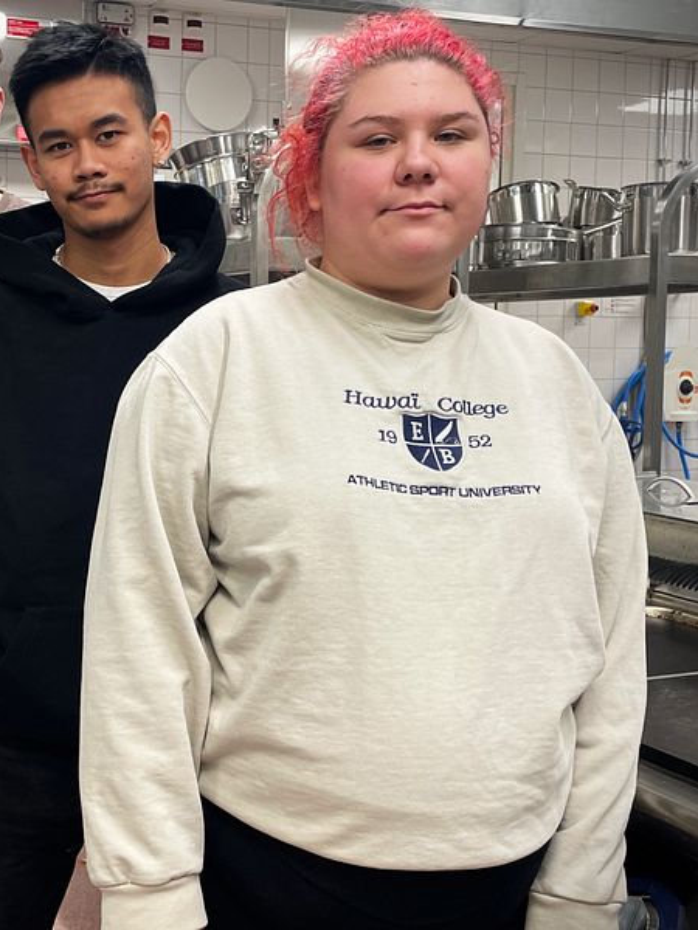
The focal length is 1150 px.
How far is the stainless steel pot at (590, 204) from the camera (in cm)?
329.0
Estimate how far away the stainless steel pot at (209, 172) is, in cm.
277.7
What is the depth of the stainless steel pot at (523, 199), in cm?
328.3
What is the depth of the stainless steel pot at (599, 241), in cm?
319.9
